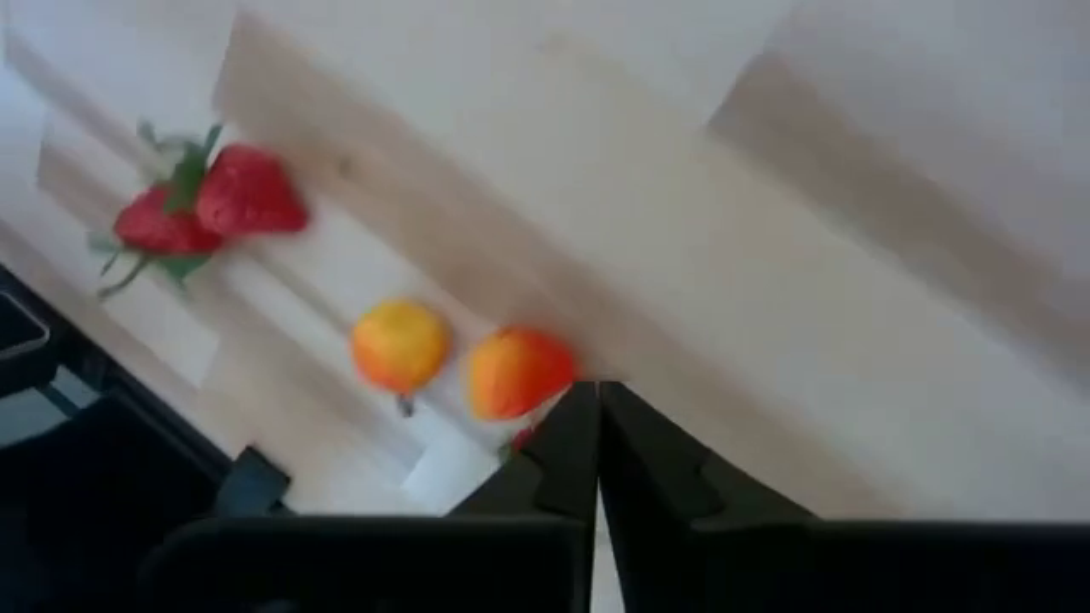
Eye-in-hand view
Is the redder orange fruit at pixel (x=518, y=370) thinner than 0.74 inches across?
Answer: no
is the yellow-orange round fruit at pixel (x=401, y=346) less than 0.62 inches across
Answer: no
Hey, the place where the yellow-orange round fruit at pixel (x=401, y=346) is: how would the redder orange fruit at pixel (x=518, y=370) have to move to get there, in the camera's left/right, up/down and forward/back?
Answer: left 1.5 inches / up 0.2 inches / forward 0.5 inches
